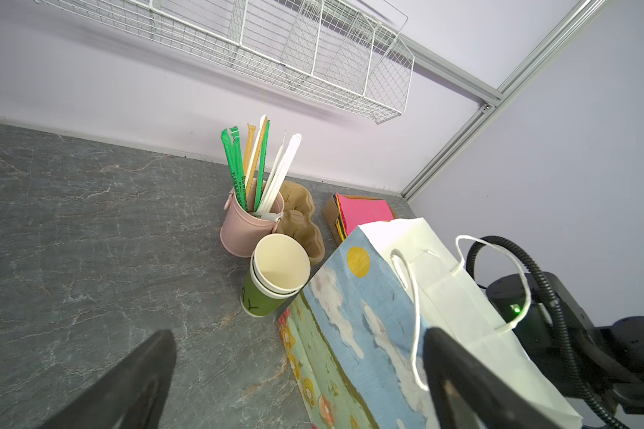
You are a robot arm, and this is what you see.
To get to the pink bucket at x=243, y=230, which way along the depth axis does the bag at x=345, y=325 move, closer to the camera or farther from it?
Farther
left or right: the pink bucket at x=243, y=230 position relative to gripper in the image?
Left
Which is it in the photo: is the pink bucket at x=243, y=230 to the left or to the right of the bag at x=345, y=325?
Left
